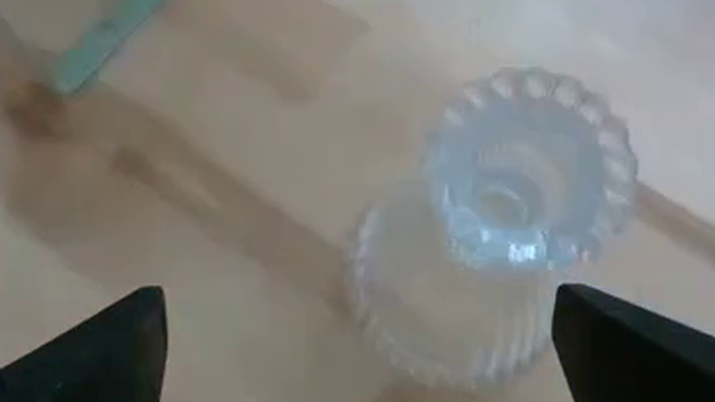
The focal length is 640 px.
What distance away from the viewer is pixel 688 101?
22.7 cm

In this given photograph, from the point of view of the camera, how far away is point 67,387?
0.225ft

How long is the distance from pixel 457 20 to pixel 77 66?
141 mm

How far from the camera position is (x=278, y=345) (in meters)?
0.20

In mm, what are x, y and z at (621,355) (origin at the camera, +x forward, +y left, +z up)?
(91, -37, -22)

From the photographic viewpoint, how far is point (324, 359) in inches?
7.93

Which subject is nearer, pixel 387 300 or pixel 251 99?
pixel 387 300

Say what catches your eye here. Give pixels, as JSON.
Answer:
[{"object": "clear glass holder", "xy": [497, 235]}]

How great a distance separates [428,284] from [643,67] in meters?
0.11

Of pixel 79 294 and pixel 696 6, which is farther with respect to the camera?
pixel 696 6

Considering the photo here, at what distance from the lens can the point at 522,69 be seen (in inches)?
9.12

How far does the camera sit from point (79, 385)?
7.0cm

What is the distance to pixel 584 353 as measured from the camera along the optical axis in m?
0.10

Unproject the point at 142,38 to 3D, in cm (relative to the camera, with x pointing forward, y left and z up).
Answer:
(23.6, 8.1, 6.1)

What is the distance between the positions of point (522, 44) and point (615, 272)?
88 mm

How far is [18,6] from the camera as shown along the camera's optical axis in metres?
0.24

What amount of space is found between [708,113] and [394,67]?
108 mm

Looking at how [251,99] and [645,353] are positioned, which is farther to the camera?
[251,99]
